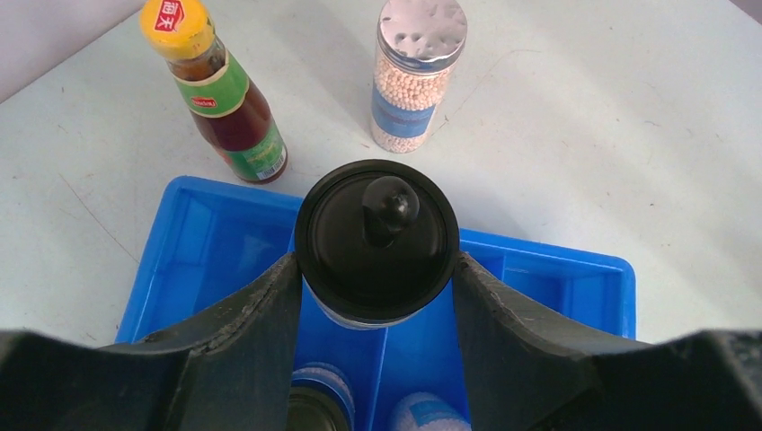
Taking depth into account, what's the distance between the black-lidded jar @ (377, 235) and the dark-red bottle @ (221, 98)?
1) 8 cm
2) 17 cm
2) 17 cm
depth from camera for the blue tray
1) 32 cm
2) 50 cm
1) 32 cm
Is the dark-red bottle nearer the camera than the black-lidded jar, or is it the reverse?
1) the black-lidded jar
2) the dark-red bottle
1) the black-lidded jar
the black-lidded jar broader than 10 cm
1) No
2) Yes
1) No
